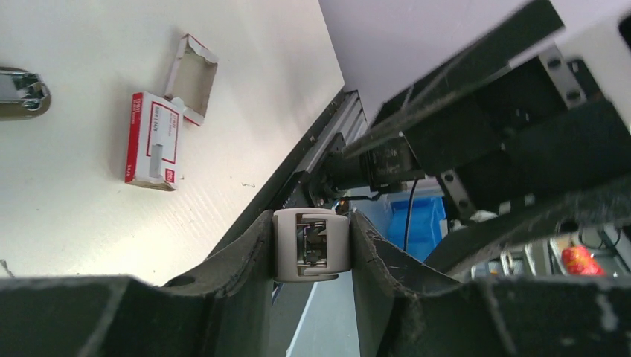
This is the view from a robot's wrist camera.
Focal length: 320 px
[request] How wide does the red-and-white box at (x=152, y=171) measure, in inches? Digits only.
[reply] 1.3
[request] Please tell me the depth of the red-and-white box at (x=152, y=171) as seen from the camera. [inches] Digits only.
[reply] 8.9
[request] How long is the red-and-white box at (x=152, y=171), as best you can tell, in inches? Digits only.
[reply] 2.7
